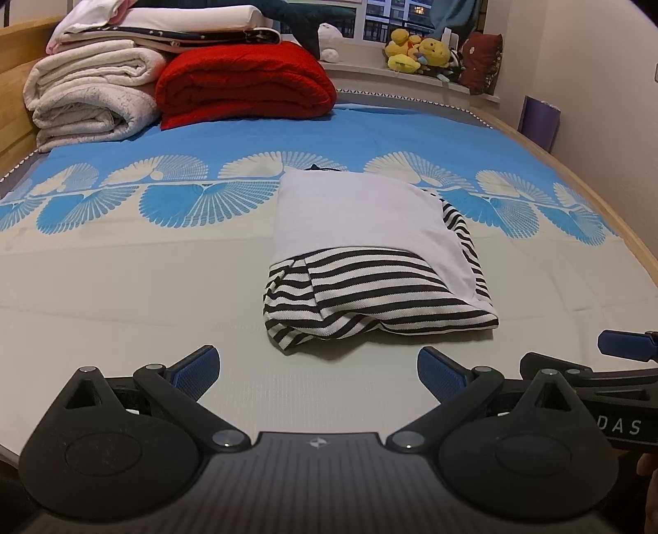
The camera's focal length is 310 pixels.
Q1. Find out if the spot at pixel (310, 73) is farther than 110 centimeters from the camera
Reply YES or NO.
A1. NO.

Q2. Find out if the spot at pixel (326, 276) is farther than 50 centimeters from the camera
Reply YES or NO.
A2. NO.

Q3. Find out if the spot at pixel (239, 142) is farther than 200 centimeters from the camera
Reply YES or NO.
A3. NO.

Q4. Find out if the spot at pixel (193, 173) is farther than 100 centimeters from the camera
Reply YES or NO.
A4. NO.

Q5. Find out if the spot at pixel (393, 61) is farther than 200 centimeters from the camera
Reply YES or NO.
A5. NO.

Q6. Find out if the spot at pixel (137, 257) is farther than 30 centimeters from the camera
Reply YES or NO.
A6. YES.

